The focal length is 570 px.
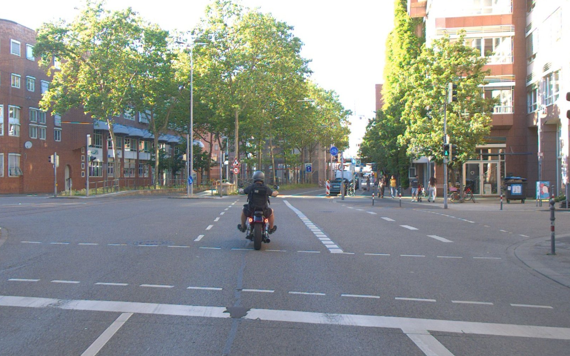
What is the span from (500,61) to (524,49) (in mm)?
2447

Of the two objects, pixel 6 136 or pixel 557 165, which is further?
pixel 6 136

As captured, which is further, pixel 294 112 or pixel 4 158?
pixel 294 112

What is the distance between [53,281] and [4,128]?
5792 cm

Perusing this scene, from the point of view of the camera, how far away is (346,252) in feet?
38.1

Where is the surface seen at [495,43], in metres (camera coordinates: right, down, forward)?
(16.55, -10.05, 45.11)

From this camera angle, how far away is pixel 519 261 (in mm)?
10656

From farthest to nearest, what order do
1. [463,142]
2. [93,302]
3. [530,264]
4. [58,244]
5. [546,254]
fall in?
[463,142] → [58,244] → [546,254] → [530,264] → [93,302]

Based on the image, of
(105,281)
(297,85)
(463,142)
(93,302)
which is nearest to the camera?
(93,302)

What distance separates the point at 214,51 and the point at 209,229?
41101 mm

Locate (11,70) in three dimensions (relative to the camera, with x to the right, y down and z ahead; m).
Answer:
(-29.12, -10.92, 60.08)

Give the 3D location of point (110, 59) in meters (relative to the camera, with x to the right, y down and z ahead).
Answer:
(-15.26, -9.86, 49.42)

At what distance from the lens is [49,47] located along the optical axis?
47.8m

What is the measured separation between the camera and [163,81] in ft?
172

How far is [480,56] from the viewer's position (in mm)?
42675

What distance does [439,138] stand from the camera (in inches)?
1336

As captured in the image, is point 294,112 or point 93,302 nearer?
point 93,302

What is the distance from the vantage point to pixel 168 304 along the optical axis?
6.81 meters

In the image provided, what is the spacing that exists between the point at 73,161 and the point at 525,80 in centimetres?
5391

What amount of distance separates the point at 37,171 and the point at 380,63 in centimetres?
4411

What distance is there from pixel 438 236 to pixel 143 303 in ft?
31.2

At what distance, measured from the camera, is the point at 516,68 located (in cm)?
4323

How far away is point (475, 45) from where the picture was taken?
149 ft
